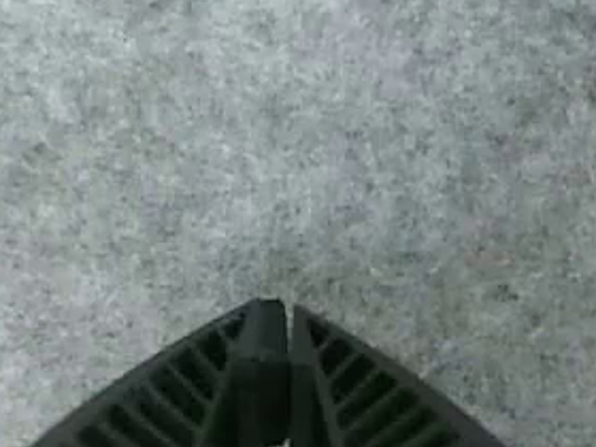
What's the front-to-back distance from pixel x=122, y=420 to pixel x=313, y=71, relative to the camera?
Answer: Approx. 2.9 centimeters
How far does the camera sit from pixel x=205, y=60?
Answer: Approx. 13.7 centimeters
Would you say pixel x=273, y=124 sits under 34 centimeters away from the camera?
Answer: Yep
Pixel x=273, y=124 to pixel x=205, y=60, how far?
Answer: Approx. 1.3 centimeters
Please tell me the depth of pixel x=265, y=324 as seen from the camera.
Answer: Approx. 12.9 centimeters
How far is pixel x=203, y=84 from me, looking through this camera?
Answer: Approx. 13.7 centimeters
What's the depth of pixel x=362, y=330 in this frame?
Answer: Approx. 13.6 centimeters
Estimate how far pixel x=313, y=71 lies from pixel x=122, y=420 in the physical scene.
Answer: Approx. 5.7 centimeters
